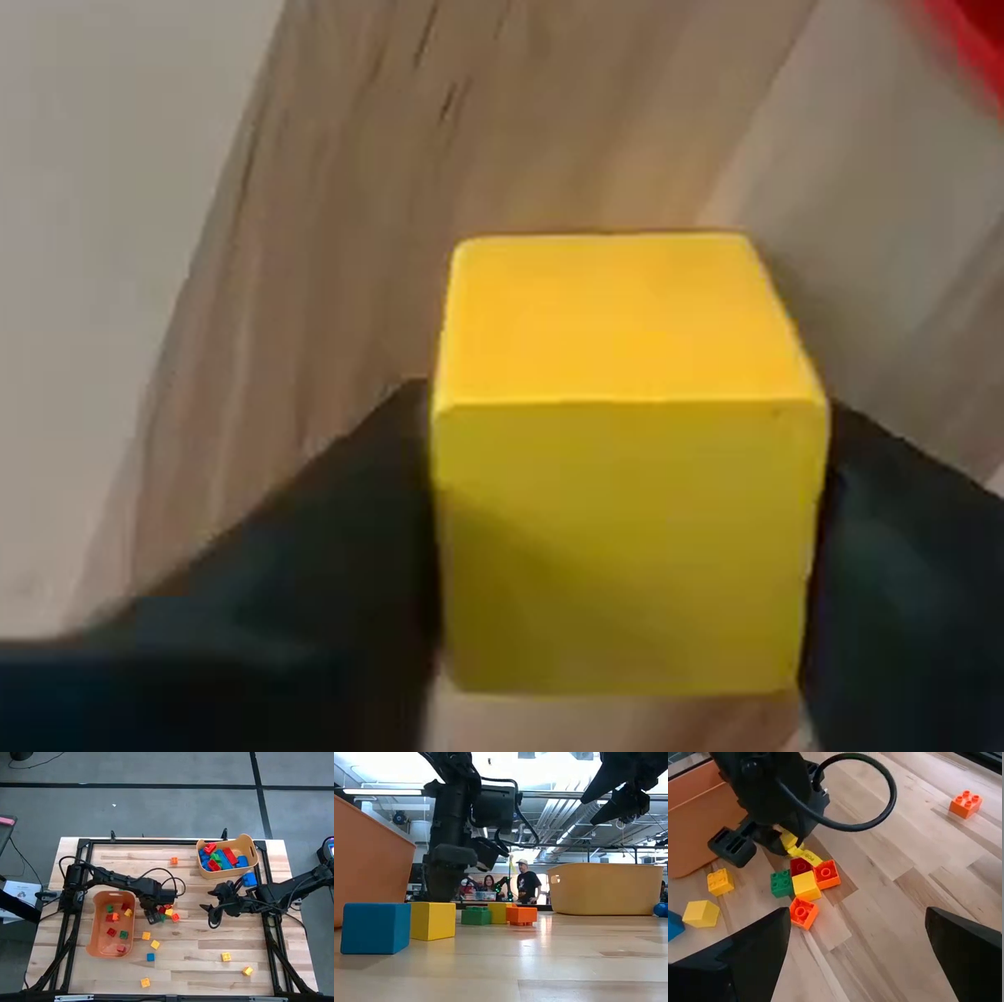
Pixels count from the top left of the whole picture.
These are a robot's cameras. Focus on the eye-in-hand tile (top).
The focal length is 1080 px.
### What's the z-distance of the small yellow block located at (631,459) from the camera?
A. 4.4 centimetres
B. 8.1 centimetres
B

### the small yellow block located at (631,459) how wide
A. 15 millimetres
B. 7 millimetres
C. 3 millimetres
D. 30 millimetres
D

